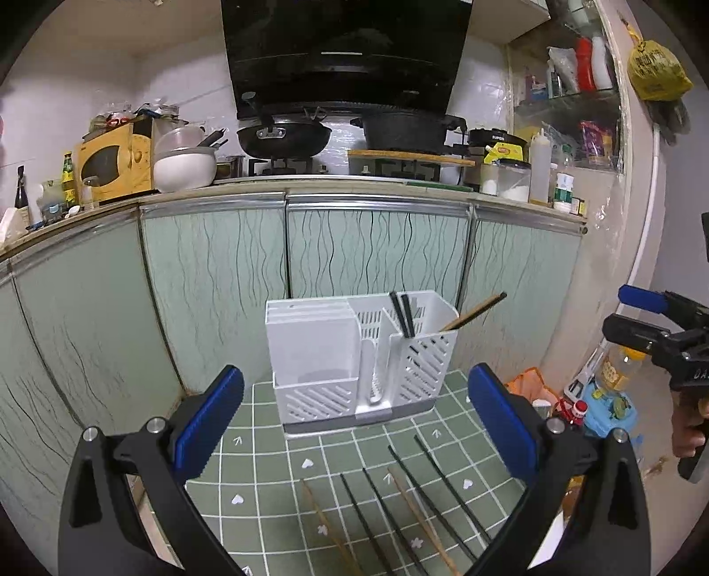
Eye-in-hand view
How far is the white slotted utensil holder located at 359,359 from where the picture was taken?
The white slotted utensil holder located at 359,359 sits about 31.6 centimeters away.

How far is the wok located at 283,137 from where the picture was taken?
The wok located at 283,137 sits about 69.1 centimeters away.

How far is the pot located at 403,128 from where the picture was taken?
The pot located at 403,128 sits about 72.9 centimeters away.

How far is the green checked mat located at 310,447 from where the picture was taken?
The green checked mat located at 310,447 sits about 33.5 centimeters away.

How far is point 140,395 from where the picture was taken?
Point 140,395 sits about 58.3 centimeters away.

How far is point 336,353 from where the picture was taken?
Point 336,353 sits about 32.1 centimeters away.

